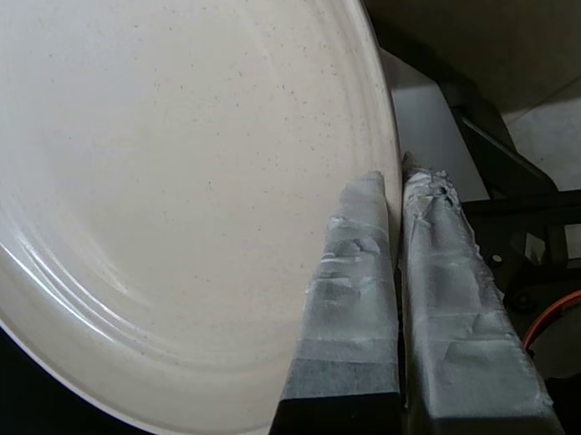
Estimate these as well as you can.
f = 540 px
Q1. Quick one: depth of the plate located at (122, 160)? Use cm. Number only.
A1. 20.2

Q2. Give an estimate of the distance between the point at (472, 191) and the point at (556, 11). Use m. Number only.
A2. 0.283

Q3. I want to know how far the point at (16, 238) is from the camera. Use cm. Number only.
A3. 22.0

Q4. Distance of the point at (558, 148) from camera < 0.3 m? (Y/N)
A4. N

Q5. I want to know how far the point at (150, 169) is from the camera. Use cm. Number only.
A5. 19.9

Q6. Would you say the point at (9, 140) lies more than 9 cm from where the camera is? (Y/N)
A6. Y

